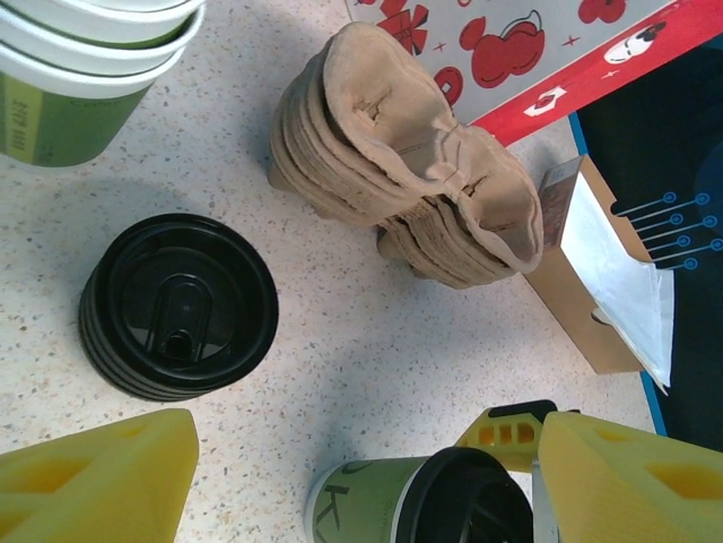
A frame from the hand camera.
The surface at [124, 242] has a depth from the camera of 201mm.
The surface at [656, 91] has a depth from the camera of 719mm.
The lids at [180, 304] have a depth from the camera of 223mm.
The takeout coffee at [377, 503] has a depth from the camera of 225mm.
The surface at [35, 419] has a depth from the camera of 206mm.
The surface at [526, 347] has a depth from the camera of 485mm.
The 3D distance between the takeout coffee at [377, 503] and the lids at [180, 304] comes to 143mm.
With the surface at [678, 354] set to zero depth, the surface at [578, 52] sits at -377mm.
